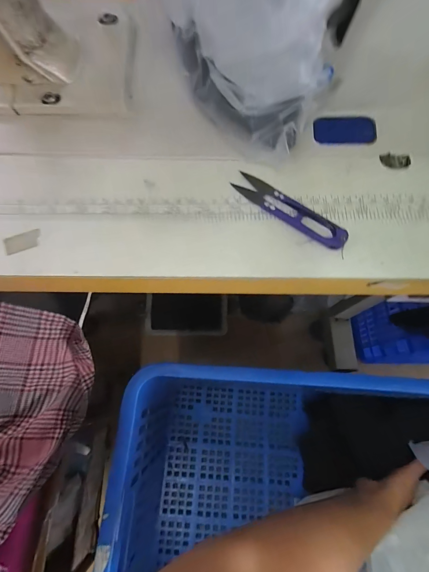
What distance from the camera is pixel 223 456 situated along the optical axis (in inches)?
22.71

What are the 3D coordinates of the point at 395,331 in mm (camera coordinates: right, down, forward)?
(508, 127, 787)

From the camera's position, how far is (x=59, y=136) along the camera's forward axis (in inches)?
9.92

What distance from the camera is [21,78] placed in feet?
0.778

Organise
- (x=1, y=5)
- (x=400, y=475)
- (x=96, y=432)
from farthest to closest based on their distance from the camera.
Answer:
(x=96, y=432) > (x=400, y=475) > (x=1, y=5)

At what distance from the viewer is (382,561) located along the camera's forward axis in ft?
1.125

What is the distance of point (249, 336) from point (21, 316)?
0.659m

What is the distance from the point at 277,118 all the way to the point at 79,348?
306 mm

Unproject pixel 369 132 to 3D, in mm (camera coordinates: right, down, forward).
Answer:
(140, -139, 253)

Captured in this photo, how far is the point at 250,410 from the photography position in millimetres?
603

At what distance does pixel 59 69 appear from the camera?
0.237m

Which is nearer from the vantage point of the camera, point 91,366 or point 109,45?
point 109,45

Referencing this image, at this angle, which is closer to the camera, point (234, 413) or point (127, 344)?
point (234, 413)

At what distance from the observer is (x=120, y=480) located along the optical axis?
0.312 meters

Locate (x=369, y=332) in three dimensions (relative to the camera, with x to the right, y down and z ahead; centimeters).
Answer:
(48.6, 14.6, 87.8)

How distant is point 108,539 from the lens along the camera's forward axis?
0.296m

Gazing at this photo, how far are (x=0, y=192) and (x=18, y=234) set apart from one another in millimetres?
49

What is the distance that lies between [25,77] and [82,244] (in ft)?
0.507

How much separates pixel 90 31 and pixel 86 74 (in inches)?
1.64

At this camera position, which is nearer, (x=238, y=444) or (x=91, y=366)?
(x=91, y=366)

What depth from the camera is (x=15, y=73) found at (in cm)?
23.3

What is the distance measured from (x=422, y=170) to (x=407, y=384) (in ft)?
0.855

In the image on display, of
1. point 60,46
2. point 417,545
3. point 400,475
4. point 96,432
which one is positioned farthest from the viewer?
point 96,432
